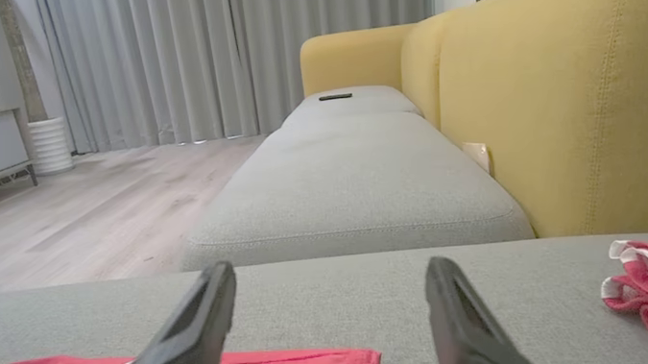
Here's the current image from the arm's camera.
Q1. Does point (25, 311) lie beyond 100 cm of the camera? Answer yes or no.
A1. No

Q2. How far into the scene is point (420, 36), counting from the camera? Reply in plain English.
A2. Depth: 210 cm.

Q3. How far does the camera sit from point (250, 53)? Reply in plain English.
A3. Depth: 387 cm.

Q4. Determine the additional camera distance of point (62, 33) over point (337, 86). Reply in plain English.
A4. Approximately 89 cm.

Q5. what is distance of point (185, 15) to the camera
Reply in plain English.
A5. I'd say 381 cm.

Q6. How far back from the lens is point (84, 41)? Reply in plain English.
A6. Roughly 389 cm.

